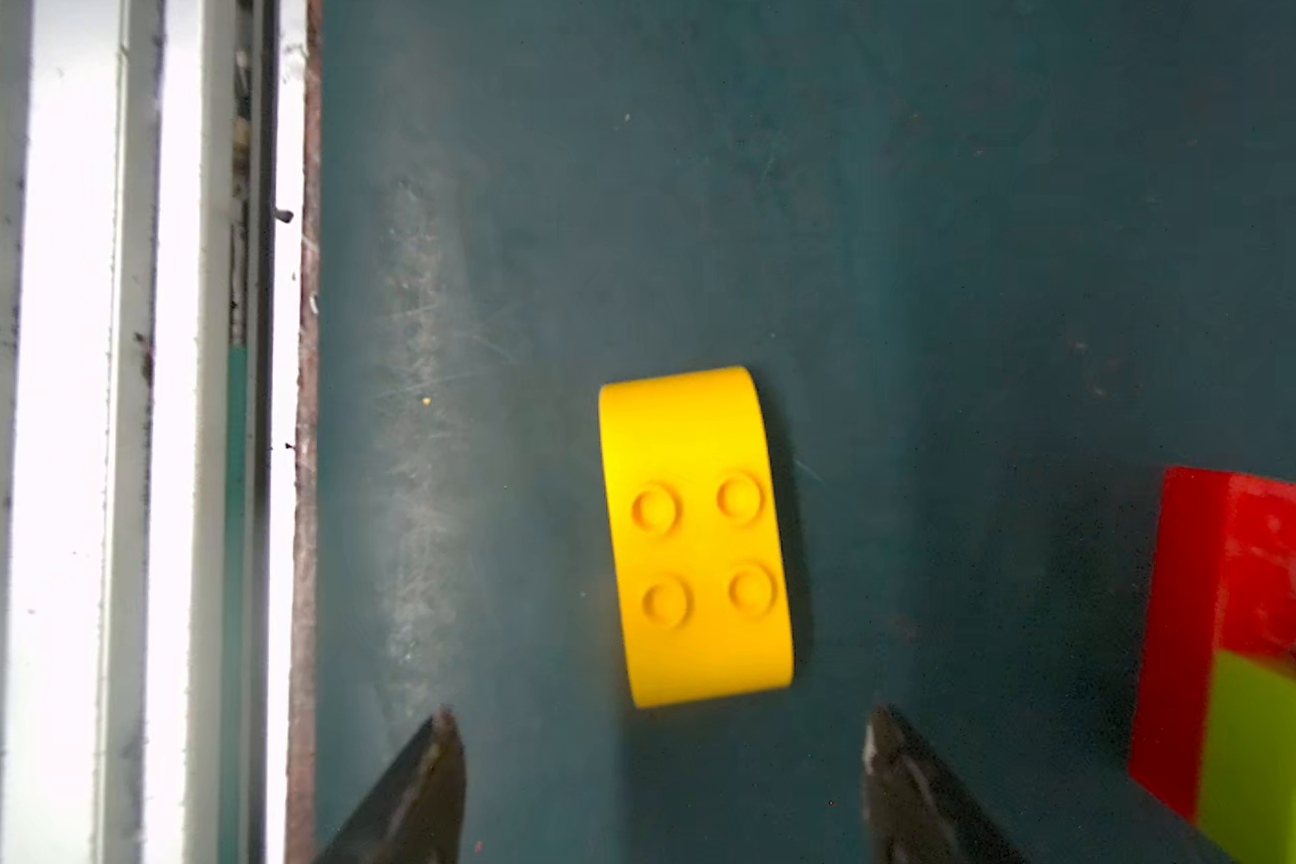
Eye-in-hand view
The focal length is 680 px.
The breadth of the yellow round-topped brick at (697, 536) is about 3.3 centimeters.
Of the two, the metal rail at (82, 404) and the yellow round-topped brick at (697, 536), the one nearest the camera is the yellow round-topped brick.
